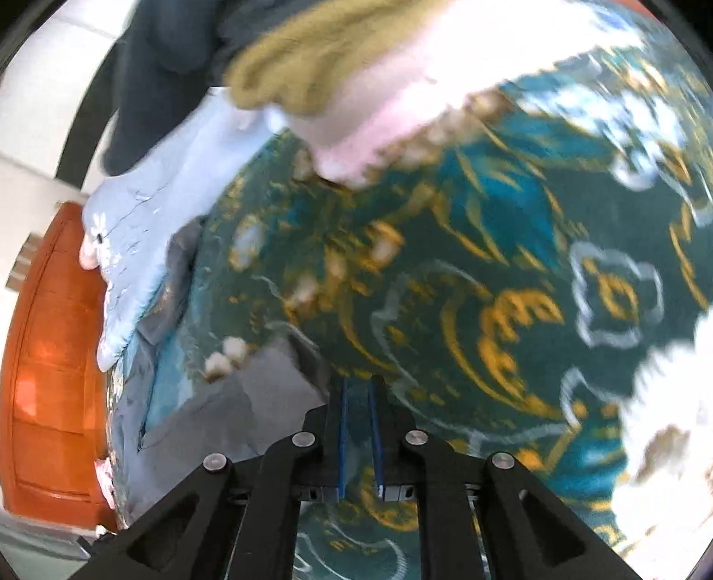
Estimate the true distance between the spot at (425, 288) and the spot at (425, 84). Give it in cm. A rough figure will do. Answer: 15 centimeters
Estimate the true distance between the spot at (465, 271) and the spot at (166, 161). Give it in cm. A rough figure will do. Answer: 122 centimeters
Estimate the true distance between the spot at (531, 195) and the spot at (499, 182). Give it in cm. A rough figure will do. Answer: 2 centimeters
Work out whether the spot at (166, 161) or the spot at (531, 195) is the more distant one. Answer: the spot at (166, 161)
From this vantage point, how far off is the spot at (425, 288)? Give it in cm. A rough figure will do. Answer: 15 centimeters
How far does the spot at (499, 182) lie from the point of view of this shot? Give it in cm. A rough figure will do. Answer: 14 centimeters
